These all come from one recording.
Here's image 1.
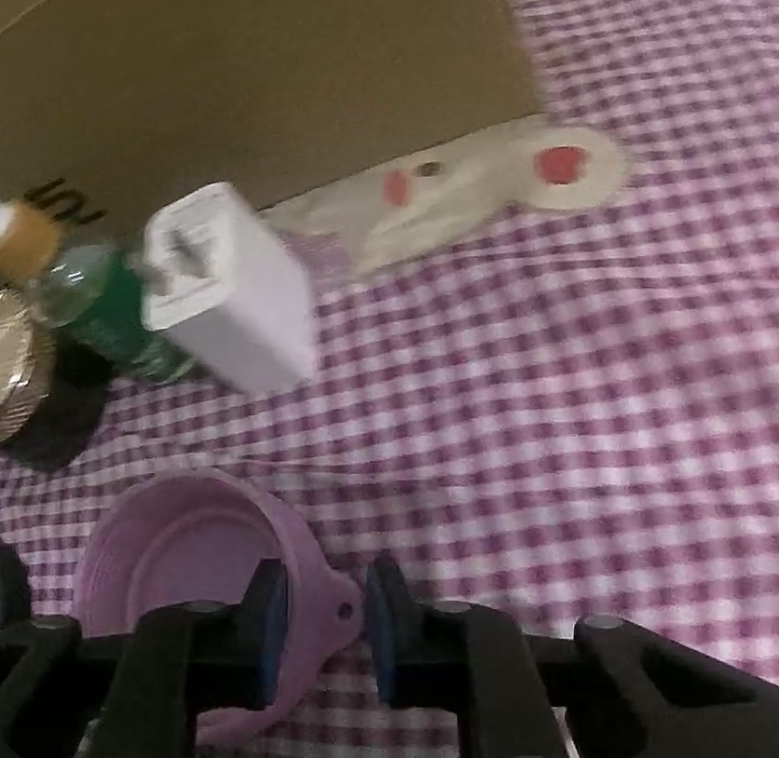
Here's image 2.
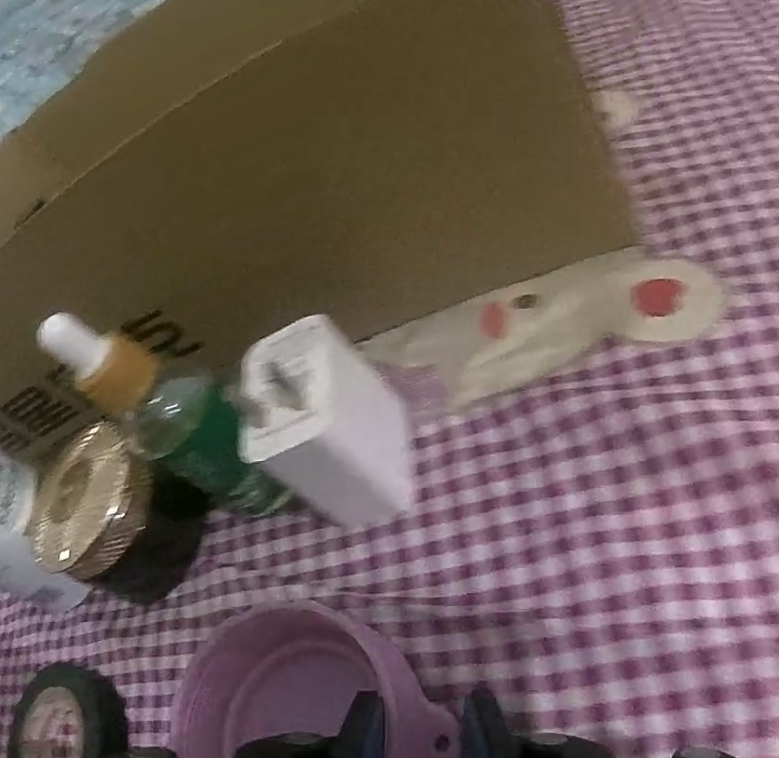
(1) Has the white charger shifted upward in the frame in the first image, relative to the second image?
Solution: Yes.
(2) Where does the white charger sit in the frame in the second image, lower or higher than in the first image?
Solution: Lower.
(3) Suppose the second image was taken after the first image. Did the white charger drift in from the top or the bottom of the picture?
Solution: The top.
